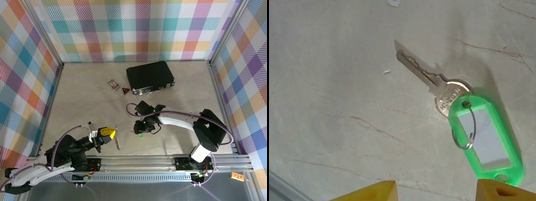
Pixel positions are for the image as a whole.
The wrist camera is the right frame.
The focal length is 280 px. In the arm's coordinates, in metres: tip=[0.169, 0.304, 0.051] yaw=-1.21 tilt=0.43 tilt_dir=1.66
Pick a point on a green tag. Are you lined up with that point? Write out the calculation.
Green tag: at (486, 145)
Spot straight below the gripper: (471, 139)
Error right in the picture ≈ 0.007 m
Error up in the picture ≈ -0.002 m
Picture right, in the arm's axes = (cos(yaw), sin(yaw)) = (cos(-1.21), sin(-1.21)) = (0.353, -0.936)
Picture up, in the arm's axes = (-sin(yaw), cos(yaw)) = (0.936, 0.353)
Move = error right × picture right + error up × picture up = 0.007 × (0.353, -0.936) + (-0.002) × (0.936, 0.353) = (0.001, -0.007) m
Target = tip + move = (0.169, 0.304) + (0.001, -0.007) = (0.170, 0.297) m
Length of the move = √(0.001² + (-0.007)²) = 0.007 m
Lined up (within 0.02 m)? 0.007 < 0.02, so yes
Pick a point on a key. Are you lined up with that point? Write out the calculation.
Key: at (433, 85)
Spot straight below the gripper: (471, 139)
Error right in the picture ≈ -0.019 m
Error up in the picture ≈ 0.024 m
Picture right, in the arm's axes = (cos(yaw), sin(yaw)) = (cos(-1.21), sin(-1.21)) = (0.353, -0.936)
Picture up, in the arm's axes = (-sin(yaw), cos(yaw)) = (0.936, 0.353)
Move = error right × picture right + error up × picture up = -0.019 × (0.353, -0.936) + 0.024 × (0.936, 0.353) = (0.016, 0.026) m
Target = tip + move = (0.169, 0.304) + (0.016, 0.026) = (0.185, 0.330) m
Length of the move = √(0.016² + 0.026²) = 0.031 m
Lined up (within 0.02 m)? 0.031 ≥ 0.02, so no
